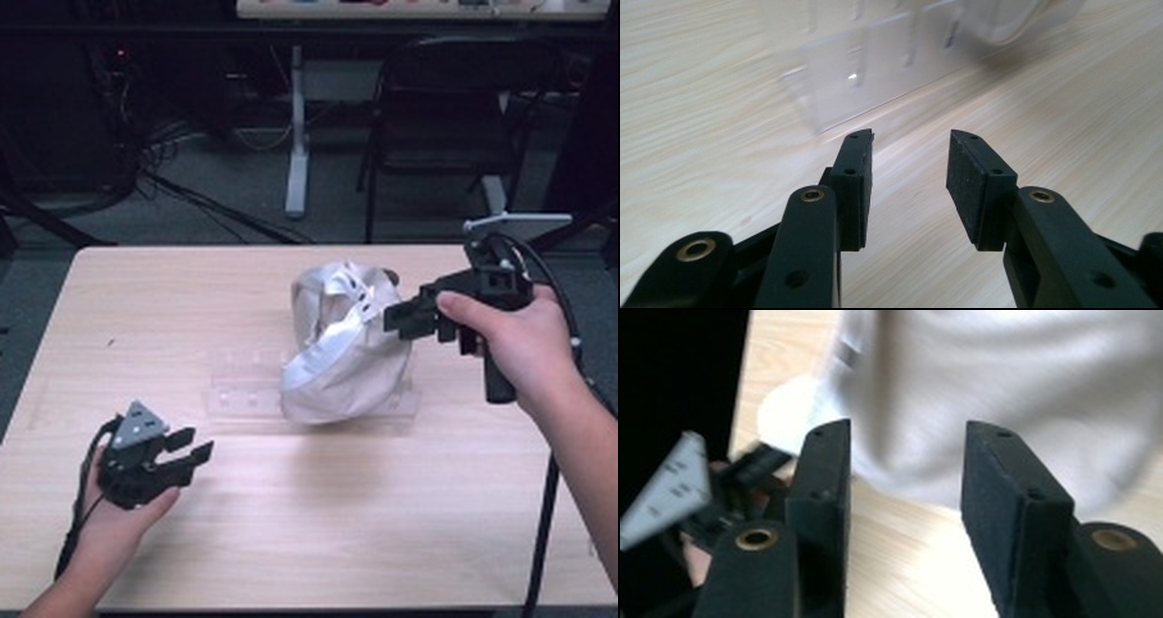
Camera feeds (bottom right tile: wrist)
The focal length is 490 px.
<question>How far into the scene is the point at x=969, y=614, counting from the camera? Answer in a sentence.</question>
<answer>The point at x=969, y=614 lies at roughly 0.395 m from the camera.</answer>
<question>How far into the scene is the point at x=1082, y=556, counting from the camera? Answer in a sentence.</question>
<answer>The point at x=1082, y=556 lies at roughly 0.070 m from the camera.</answer>
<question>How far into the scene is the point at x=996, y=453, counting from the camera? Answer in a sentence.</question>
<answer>The point at x=996, y=453 lies at roughly 0.089 m from the camera.</answer>
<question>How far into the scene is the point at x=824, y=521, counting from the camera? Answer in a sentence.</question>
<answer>The point at x=824, y=521 lies at roughly 0.074 m from the camera.</answer>
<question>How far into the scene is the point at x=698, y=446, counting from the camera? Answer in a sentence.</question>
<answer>The point at x=698, y=446 lies at roughly 0.342 m from the camera.</answer>
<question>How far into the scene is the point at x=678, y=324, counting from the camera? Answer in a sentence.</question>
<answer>The point at x=678, y=324 lies at roughly 0.986 m from the camera.</answer>
